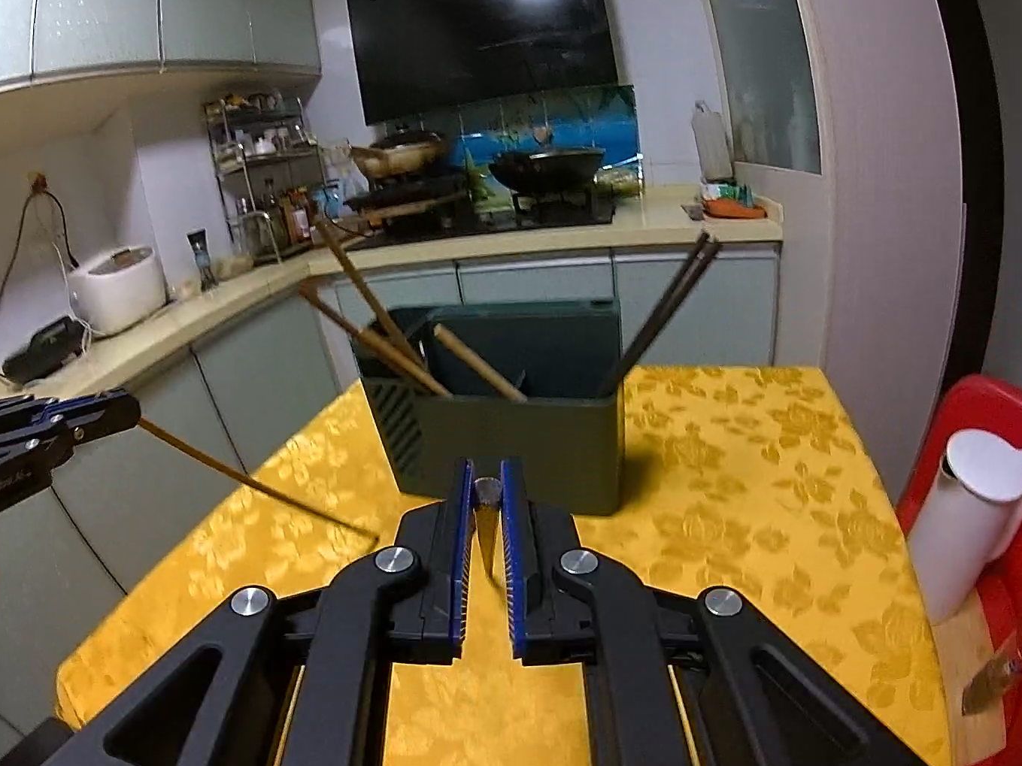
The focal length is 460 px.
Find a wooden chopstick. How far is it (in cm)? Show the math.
Pixel: (442, 332)
Endpoints: (434, 327), (521, 402)
Size in the image = sqrt((521 - 434)**2 + (402 - 327)**2) = 115 px
Actual size ~ 8.5 cm
Distance from the camera = focal length * actual size / size in the image = 460 * 8.5 / 115 = 34.0 cm
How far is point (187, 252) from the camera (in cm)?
119.0
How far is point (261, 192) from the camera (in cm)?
136.3
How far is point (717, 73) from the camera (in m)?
1.13
